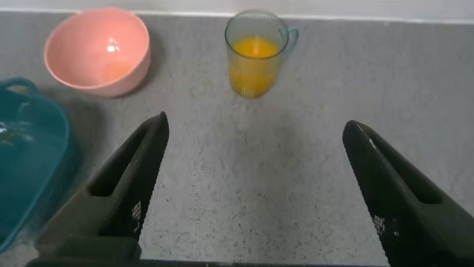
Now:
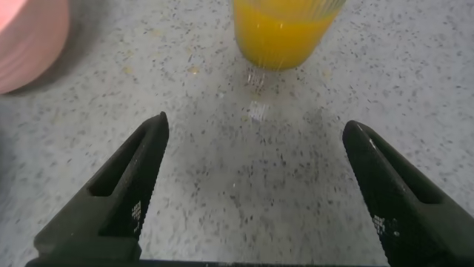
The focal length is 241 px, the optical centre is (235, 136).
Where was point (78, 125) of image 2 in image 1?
[144, 115]
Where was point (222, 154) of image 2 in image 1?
[215, 136]
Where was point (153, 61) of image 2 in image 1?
[185, 87]
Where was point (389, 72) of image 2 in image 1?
[308, 104]
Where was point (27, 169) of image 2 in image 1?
[118, 134]
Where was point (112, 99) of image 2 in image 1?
[163, 104]
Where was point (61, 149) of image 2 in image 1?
[135, 126]
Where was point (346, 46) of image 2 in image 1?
[287, 89]
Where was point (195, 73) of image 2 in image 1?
[206, 95]
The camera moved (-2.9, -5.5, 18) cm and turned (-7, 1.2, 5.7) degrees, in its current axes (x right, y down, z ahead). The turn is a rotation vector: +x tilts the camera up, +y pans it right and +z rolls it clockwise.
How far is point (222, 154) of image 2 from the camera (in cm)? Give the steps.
In image 1: (215, 136)
Lens distortion: small
With the camera's turn undone = (215, 136) rotated by (7, -1.2, -5.7) degrees = (208, 109)
Parallax in y = 109 - 154 = -45 px
Pixels from centre = 109 - 136 = -27 px
Depth = (focal length · move down - pixels from centre · move ahead) / parallax = (241 · (-5.5) - (-27) · 18) / (-45) = (-1325.5 - (-486)) / (-45) = -839.5 / (-45) = 18.7 cm
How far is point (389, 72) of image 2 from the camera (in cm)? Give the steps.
In image 1: (308, 104)
Lens distortion: small
With the camera's turn undone = (308, 104) rotated by (7, -1.2, -5.7) degrees = (299, 67)
Parallax in x = 299 - 389 = -90 px
Pixels from centre = 299 - 235 = 64 px
Depth = (focal length · move right - pixels from centre · move ahead) / parallax = (241 · (-2.9) - 64 · 18) / (-90) = (-698.9 - 1152) / (-90) = -1850.9 / (-90) = 20.6 cm
